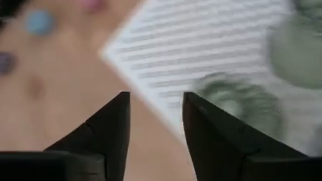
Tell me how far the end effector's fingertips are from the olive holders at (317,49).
Around 0.185 metres
